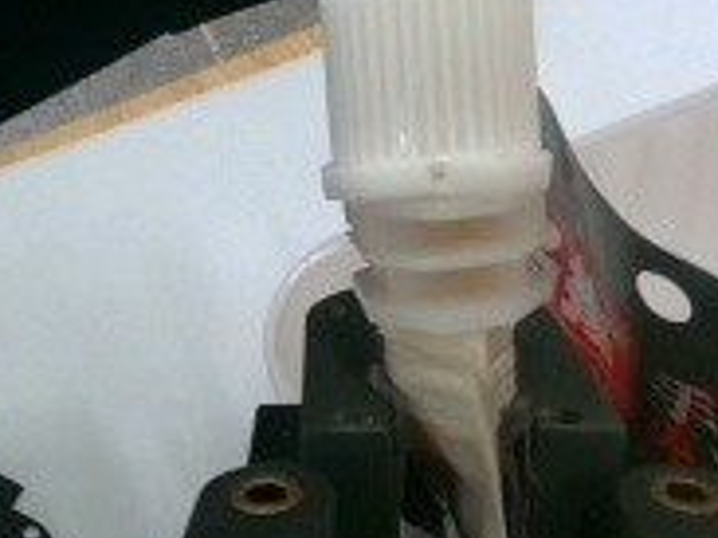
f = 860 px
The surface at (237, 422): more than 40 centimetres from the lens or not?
No.

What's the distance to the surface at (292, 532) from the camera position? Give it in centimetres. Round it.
7 centimetres.

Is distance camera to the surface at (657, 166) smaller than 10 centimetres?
No.

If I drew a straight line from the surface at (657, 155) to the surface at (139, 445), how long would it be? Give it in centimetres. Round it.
That's roughly 18 centimetres.

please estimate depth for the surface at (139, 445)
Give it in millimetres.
Depth: 270 millimetres.

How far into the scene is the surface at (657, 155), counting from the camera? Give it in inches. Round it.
Roughly 8 inches.

